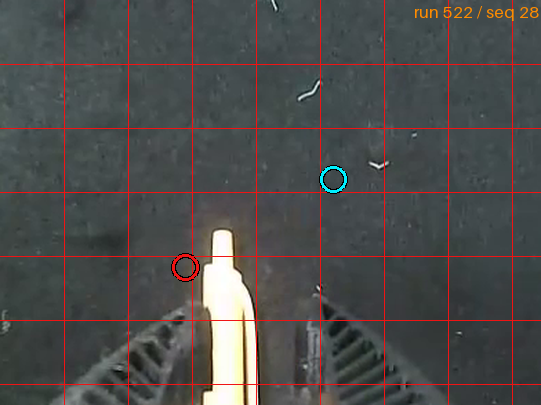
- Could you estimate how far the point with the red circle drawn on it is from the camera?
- 181 mm.
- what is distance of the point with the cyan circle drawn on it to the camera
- 188 mm.
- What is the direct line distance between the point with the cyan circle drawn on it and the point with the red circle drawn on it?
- 51 mm.
